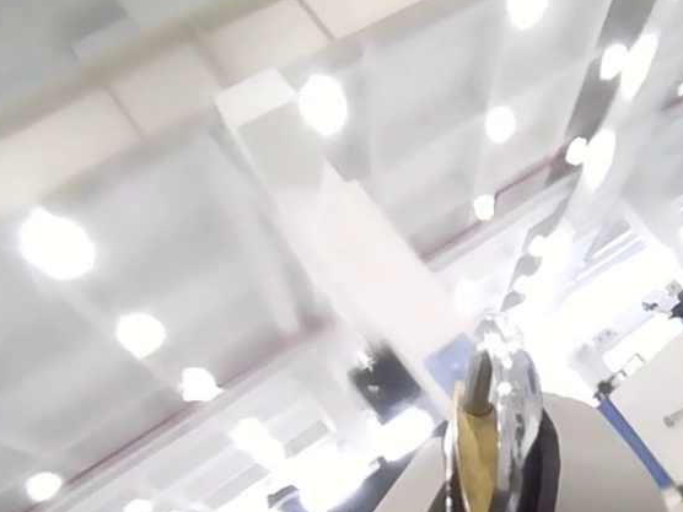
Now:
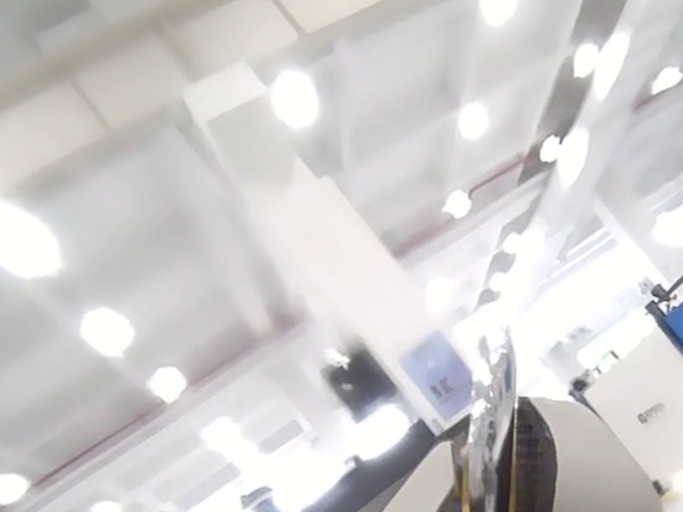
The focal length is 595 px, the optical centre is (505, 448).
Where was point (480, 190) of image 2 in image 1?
[507, 193]
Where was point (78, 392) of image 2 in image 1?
[111, 392]
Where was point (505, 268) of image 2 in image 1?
[530, 271]
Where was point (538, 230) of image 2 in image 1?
[564, 232]
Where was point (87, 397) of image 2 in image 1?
[121, 397]
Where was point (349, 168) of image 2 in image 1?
[377, 172]
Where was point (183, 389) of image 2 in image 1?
[213, 390]
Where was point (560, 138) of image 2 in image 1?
[587, 139]
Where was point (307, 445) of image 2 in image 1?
[333, 445]
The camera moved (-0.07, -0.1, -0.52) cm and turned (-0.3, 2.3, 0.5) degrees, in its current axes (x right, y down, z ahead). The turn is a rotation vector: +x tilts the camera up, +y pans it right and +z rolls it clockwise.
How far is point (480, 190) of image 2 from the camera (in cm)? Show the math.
In image 1: (507, 193)
Lens distortion: small
Without the rotation = (507, 193) rotated by (0.3, -2.3, -0.5) degrees = (481, 189)
Disparity in x = 481 - 480 = 1 px, too small to triangulate
Estimated depth ≈ 568.3 cm
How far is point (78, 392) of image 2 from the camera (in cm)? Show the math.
In image 1: (111, 392)
Lens distortion: too large to triangulate
Estimated depth ≈ 437.6 cm
